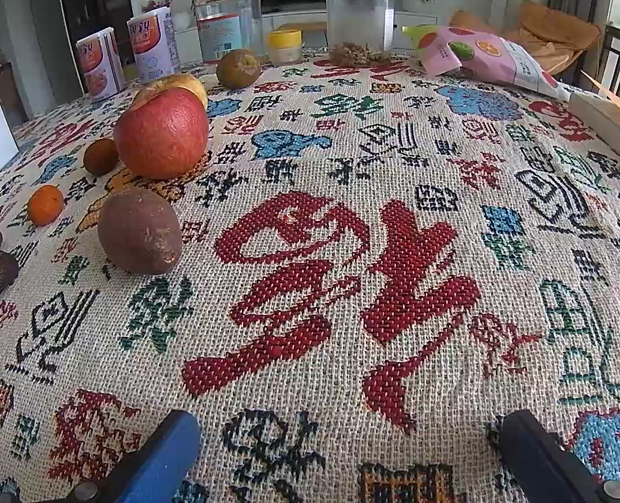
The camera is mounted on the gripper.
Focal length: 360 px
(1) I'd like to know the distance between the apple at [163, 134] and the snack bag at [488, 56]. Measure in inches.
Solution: ~14.2 in
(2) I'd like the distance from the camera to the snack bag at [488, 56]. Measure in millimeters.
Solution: ~337 mm
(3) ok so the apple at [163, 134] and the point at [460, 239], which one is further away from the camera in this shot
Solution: the apple at [163, 134]
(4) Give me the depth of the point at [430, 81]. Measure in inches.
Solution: ~14.0 in
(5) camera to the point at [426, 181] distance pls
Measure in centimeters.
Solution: ~19.9 cm
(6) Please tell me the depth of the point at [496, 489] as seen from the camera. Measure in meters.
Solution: ~0.080 m
